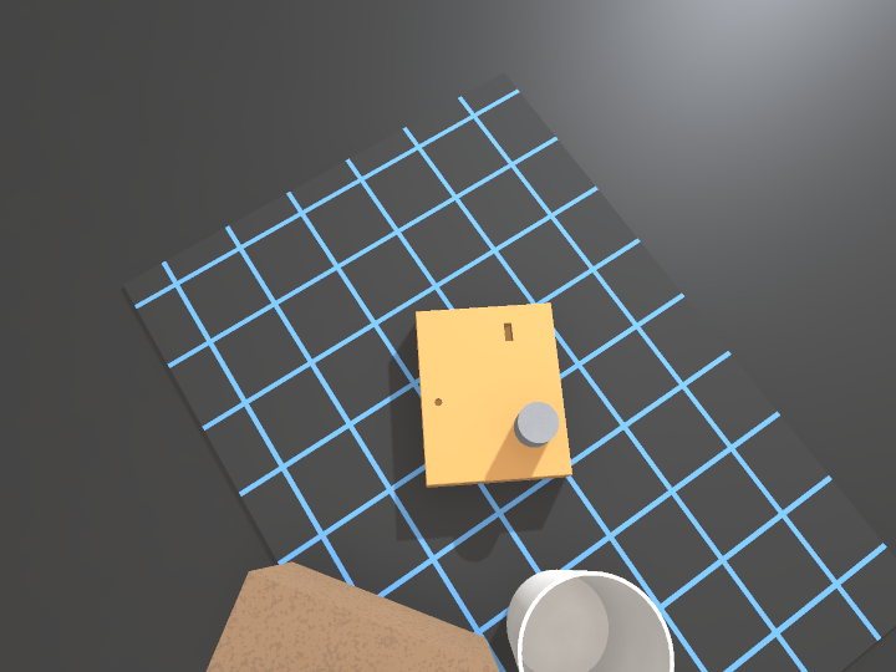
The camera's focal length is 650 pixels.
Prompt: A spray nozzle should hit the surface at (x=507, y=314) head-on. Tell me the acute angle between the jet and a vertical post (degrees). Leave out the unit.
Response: 0

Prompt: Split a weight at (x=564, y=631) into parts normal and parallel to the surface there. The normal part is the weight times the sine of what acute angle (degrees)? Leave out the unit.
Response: 90

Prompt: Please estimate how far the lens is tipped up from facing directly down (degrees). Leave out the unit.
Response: 17

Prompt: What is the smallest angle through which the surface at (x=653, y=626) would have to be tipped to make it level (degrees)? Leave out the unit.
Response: 87

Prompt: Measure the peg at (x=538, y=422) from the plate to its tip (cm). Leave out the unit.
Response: 2.0

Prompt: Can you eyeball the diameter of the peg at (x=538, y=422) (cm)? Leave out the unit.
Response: 2.3

